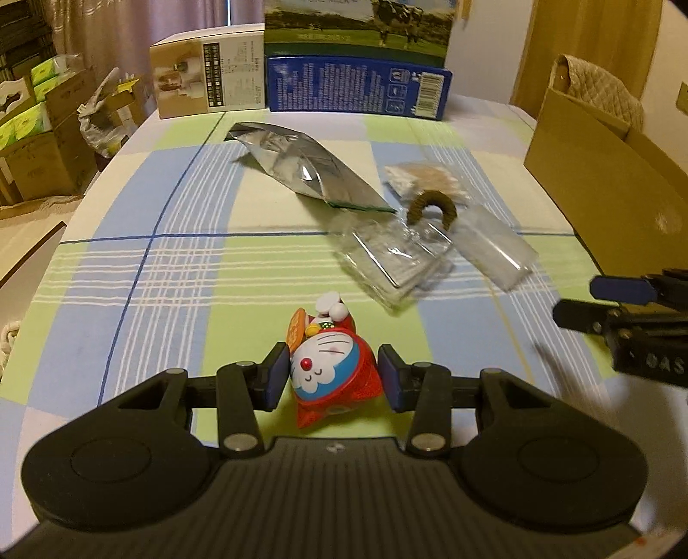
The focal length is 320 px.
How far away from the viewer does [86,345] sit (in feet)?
0.597

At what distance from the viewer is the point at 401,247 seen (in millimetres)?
235

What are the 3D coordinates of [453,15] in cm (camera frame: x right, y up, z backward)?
(16.9, 37.9, -33.3)

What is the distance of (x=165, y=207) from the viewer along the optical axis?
0.284 meters

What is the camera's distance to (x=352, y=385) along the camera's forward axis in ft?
0.443

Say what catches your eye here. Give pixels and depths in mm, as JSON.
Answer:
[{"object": "red-and-blue cat toy", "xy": [333, 369], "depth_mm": 136}, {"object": "checked tablecloth", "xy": [171, 267], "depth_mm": 237}]

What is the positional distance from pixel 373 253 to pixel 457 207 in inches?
5.43

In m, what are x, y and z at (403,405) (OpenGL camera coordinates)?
(0.023, -0.046, -0.104)

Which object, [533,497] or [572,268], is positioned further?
[572,268]

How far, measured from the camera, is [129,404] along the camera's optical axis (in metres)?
0.070

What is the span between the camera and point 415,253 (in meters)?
0.233

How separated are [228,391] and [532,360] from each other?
0.697 ft

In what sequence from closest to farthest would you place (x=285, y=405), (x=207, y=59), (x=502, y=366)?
1. (x=285, y=405)
2. (x=502, y=366)
3. (x=207, y=59)

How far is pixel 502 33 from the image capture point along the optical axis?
57.4 cm

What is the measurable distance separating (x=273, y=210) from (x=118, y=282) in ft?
0.506

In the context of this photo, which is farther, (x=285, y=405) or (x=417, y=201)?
(x=417, y=201)

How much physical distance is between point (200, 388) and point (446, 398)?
75 mm

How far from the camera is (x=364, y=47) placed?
0.378 meters
